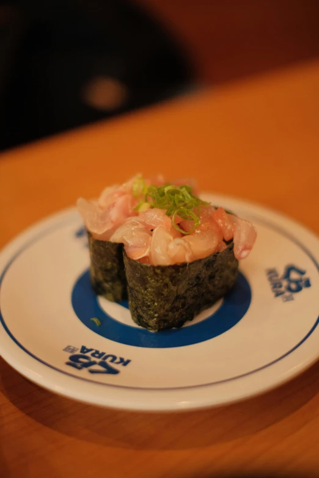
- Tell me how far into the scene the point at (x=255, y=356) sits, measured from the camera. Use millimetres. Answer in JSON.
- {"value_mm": 222}
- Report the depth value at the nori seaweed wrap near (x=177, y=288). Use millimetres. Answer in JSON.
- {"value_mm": 238}
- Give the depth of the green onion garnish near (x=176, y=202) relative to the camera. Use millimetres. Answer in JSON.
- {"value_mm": 244}
